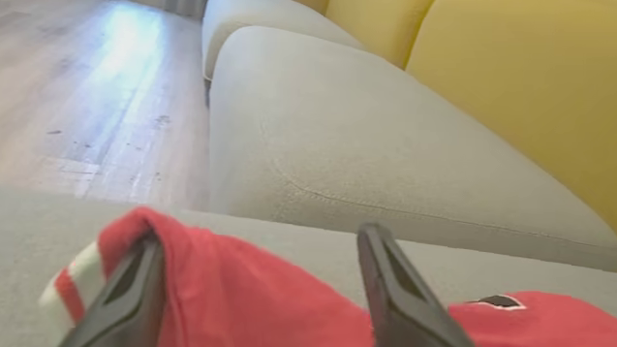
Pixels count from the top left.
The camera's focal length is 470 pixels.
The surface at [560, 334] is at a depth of 25.8 centimeters.
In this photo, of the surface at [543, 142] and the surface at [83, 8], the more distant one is the surface at [83, 8].
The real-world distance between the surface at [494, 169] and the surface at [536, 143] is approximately 31.0 centimeters.
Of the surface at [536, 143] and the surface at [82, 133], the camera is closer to the surface at [536, 143].
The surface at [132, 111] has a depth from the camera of 148.2 centimeters.
